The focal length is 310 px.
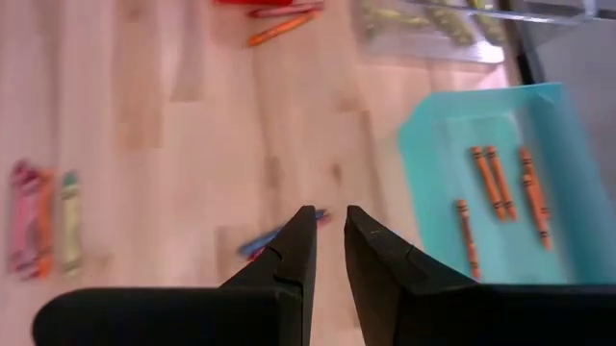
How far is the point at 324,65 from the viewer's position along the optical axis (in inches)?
13.96

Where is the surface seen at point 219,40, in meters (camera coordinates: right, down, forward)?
(-0.091, -0.140, 0.334)

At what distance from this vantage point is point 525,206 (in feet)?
1.205

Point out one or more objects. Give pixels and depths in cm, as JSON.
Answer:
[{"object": "orange crayon", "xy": [280, 27], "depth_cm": 35.1}]

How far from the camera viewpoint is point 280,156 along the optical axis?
0.320 metres

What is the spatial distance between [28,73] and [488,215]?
49.1cm

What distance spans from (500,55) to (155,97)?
42.9 centimetres

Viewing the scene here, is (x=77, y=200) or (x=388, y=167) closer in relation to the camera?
(x=77, y=200)

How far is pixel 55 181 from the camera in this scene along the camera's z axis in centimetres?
27.1

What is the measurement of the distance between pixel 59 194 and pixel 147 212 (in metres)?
0.075

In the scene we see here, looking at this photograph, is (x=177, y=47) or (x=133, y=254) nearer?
(x=133, y=254)

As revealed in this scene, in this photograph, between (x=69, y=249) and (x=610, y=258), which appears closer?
(x=69, y=249)

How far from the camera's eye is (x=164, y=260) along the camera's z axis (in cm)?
27.6

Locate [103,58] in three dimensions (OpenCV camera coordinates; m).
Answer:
(-0.197, -0.111, 0.304)

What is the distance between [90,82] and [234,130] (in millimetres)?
142

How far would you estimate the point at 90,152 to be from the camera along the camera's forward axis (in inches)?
11.12

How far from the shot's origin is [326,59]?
0.357m

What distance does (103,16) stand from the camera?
31.3cm
